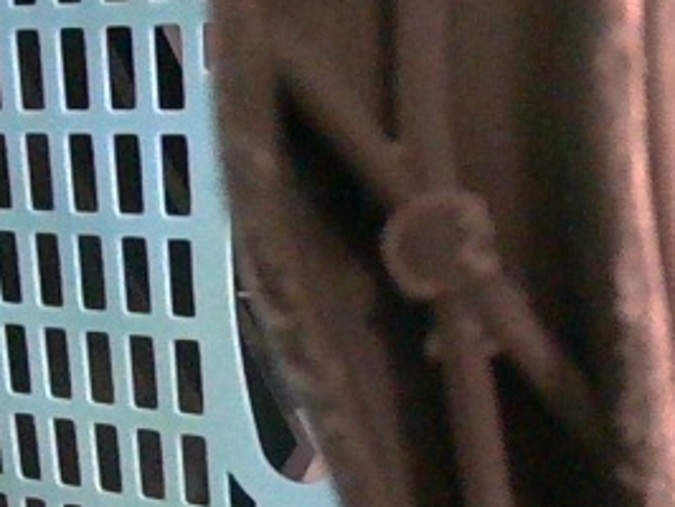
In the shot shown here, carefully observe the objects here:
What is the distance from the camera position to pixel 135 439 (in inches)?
11.63

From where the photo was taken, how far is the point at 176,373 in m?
0.286

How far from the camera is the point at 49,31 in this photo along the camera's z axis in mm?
289

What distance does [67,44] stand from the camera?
29.2 centimetres

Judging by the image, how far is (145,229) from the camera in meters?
0.283

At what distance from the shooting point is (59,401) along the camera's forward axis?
0.306m

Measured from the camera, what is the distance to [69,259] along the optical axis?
296 millimetres
